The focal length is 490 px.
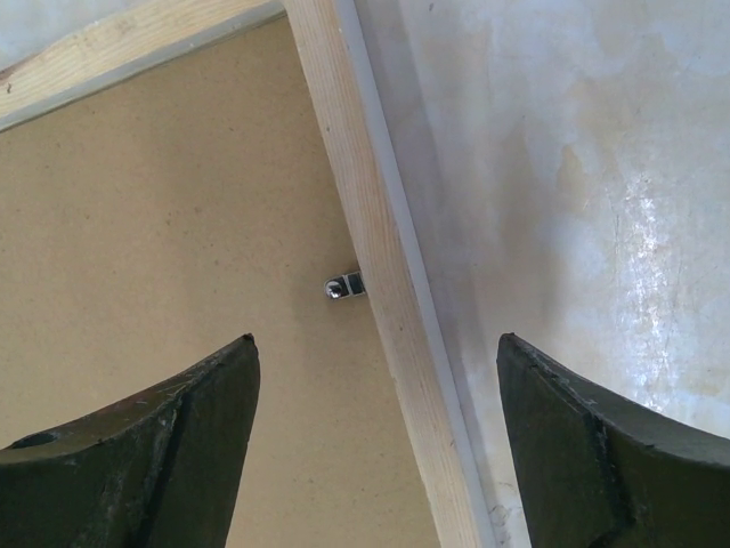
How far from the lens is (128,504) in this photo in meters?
0.074

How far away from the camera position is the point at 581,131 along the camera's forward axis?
0.479ft

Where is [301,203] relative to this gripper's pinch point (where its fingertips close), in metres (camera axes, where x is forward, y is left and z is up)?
(0.022, 0.026, 0.045)

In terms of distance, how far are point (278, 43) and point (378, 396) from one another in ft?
0.413

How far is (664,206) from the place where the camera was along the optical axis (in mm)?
144

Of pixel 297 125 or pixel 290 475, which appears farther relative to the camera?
pixel 290 475

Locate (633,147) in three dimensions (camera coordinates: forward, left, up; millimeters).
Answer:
(143, -80, 38)

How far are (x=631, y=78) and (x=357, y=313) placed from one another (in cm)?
11.3

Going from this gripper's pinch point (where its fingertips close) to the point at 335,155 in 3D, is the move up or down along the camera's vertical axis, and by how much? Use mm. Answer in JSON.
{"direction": "up", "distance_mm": 57}

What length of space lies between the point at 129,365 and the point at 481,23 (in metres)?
0.184

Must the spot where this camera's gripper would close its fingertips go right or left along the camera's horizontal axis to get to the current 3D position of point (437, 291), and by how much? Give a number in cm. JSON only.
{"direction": "right", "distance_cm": 2.1}

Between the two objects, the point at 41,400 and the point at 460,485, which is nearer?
the point at 460,485

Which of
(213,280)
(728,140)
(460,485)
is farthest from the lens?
(213,280)

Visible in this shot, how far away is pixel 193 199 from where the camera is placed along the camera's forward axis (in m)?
0.183

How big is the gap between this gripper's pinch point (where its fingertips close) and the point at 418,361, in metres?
0.017

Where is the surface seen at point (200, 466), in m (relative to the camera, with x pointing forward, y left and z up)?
(0.101, 0.033, -0.039)

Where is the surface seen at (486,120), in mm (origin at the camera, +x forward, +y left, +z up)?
(153, -38, 48)

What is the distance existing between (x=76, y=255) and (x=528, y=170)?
176 mm

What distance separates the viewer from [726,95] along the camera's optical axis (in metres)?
0.133

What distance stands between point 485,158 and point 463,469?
10.4 centimetres

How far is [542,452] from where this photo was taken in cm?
10.5

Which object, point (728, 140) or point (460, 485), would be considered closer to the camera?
point (728, 140)

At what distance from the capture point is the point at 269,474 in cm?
20.6

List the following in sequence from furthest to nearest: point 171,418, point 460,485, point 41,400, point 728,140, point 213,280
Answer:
point 41,400 > point 213,280 > point 460,485 > point 728,140 > point 171,418

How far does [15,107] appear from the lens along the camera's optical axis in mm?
183

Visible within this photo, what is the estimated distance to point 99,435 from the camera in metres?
0.076
